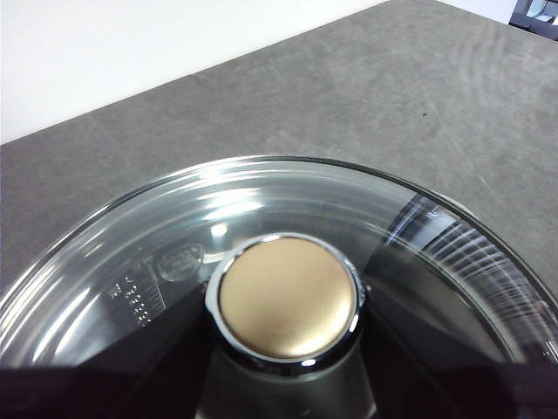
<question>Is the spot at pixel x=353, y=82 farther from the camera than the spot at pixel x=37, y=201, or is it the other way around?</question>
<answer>The spot at pixel x=353, y=82</answer>
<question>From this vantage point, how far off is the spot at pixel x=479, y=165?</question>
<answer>45.2 cm</answer>
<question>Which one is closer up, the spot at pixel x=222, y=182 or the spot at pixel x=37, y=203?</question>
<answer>The spot at pixel x=222, y=182</answer>
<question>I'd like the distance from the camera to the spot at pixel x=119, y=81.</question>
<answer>52.8 cm</answer>
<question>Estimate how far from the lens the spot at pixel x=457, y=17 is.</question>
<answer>73.9 cm</answer>
